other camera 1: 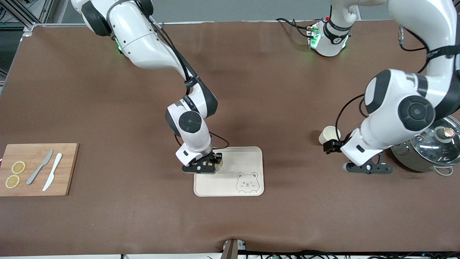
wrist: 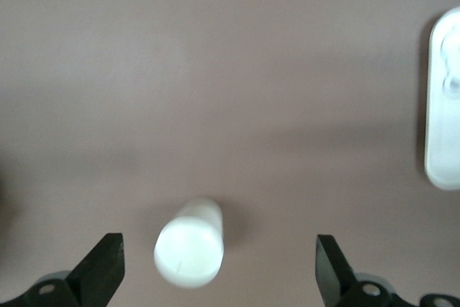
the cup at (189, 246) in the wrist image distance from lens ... 37.4 centimetres
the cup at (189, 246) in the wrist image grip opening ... 7.6 centimetres
